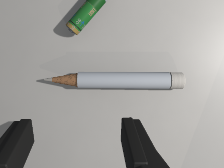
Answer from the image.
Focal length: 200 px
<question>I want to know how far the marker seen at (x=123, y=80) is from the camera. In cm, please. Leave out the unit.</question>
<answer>17.5</answer>
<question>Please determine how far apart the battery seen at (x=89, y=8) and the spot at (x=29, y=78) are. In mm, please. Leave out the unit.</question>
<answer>87</answer>
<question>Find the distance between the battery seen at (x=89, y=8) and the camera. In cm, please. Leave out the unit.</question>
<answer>17.2</answer>
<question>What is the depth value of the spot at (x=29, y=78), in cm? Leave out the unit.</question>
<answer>18.7</answer>
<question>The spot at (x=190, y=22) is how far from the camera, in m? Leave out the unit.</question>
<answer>0.190</answer>
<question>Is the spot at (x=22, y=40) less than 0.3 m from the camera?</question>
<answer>Yes</answer>
